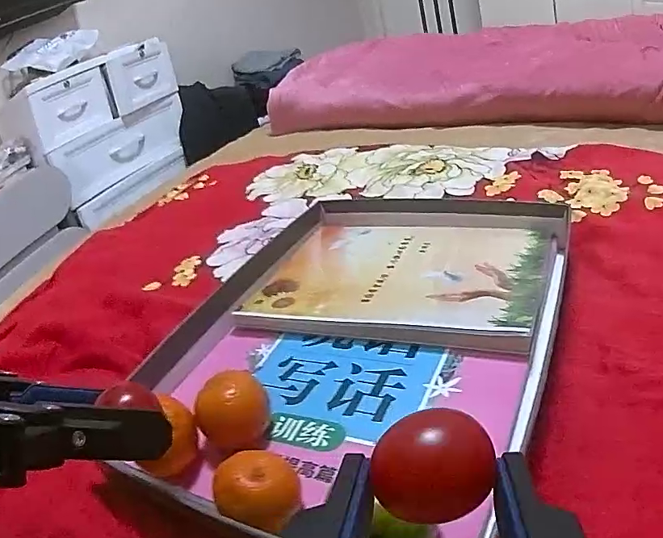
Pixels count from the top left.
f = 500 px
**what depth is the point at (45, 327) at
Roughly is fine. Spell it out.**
forty-four centimetres

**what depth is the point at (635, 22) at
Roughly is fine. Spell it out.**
ninety-two centimetres

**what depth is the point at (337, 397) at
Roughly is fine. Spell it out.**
twenty-six centimetres

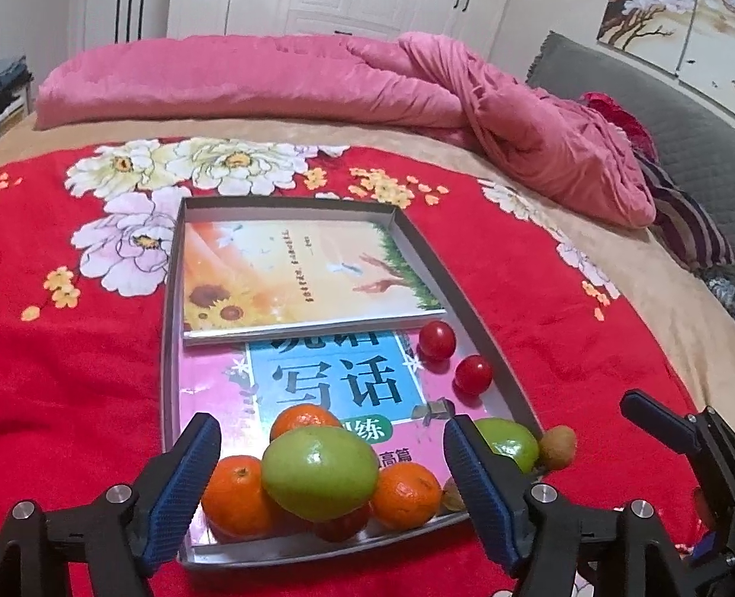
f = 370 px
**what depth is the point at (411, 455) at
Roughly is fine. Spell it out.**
twenty-one centimetres

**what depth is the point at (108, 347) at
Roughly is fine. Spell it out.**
twenty centimetres

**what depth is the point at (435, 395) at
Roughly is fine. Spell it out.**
twenty-five centimetres

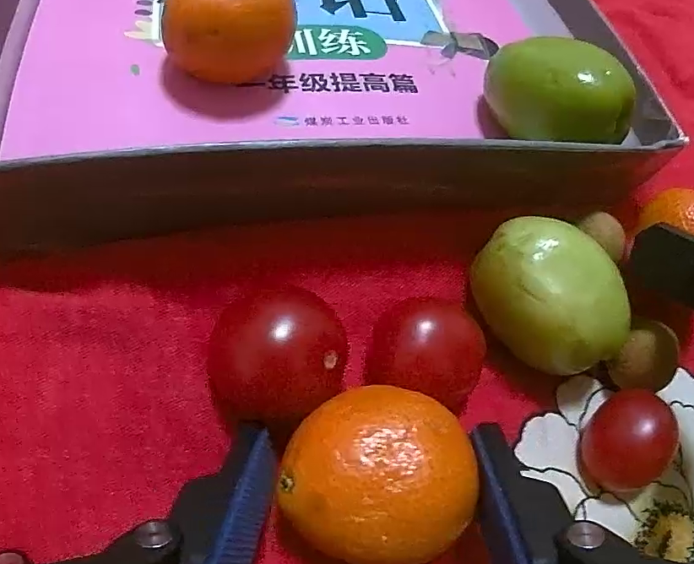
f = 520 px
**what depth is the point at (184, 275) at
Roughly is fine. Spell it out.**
thirteen centimetres

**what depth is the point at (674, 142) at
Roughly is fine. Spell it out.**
fifteen centimetres

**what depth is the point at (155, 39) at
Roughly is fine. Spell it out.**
sixteen centimetres

